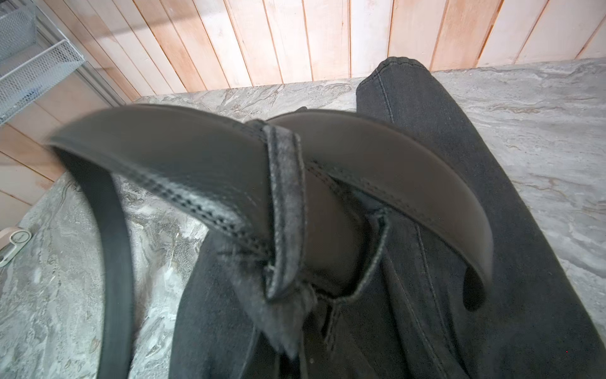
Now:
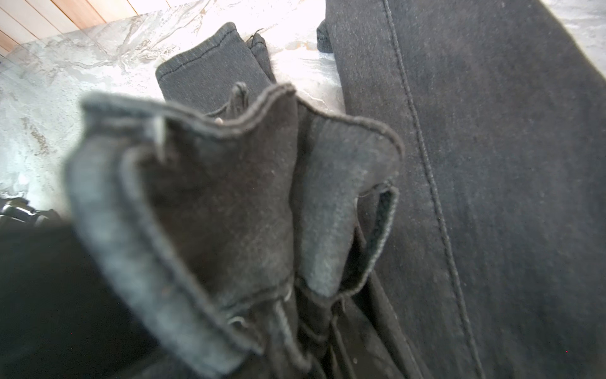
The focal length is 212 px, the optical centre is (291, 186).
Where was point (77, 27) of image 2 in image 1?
[186, 91]
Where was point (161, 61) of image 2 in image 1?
[249, 118]
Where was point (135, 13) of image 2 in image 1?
[229, 87]
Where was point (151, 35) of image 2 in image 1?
[240, 102]
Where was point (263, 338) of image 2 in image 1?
moved
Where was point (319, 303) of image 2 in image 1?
moved
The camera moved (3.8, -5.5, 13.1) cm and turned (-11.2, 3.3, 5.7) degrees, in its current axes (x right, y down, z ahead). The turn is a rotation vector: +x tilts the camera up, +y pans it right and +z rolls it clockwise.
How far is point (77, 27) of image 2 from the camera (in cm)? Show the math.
Same point in image 1: (186, 91)
Lens distortion: small, but non-square pixels can throw off triangulation
Depth ≈ 38.4 cm
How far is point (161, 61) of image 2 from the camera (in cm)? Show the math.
Same point in image 1: (249, 118)
Lens distortion: small, but non-square pixels can throw off triangulation
Depth ≈ 27.4 cm
